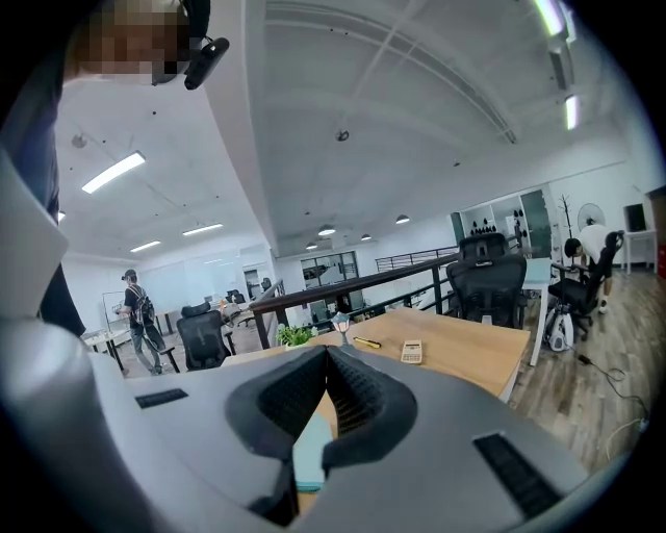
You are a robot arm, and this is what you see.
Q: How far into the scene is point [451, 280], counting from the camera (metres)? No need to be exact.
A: It's 0.93 metres away.
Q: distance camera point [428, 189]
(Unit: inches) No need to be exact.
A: Its depth is about 177 inches.
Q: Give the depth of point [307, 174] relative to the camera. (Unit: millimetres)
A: Close to 3476 millimetres.
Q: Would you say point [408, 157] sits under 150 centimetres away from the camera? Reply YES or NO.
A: NO
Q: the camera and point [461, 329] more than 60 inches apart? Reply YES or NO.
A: NO
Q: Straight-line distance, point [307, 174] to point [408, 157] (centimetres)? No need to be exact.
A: Around 258 centimetres, point to point.
